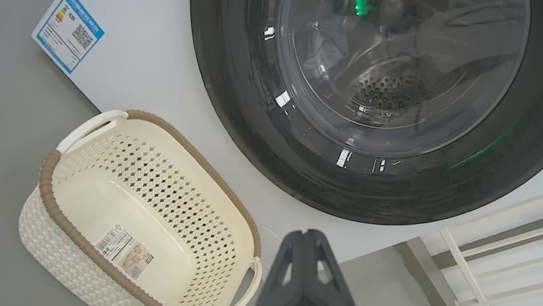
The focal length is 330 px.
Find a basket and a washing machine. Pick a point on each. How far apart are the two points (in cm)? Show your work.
Basket: pixel (140, 233), depth ~ 50.3 cm
Washing machine: pixel (401, 82), depth ~ 42.2 cm
Difference across the image ~ 42.5 cm
Depth difference = 50.3 - 42.2 = 8.1 cm
Distance = sqrt(difference across the image**2 + depth difference**2) = sqrt(42.5**2 + 8.1**2) = 43.3 cm
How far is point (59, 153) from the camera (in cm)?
32.6
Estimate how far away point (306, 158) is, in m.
0.45
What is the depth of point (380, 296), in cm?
116.4
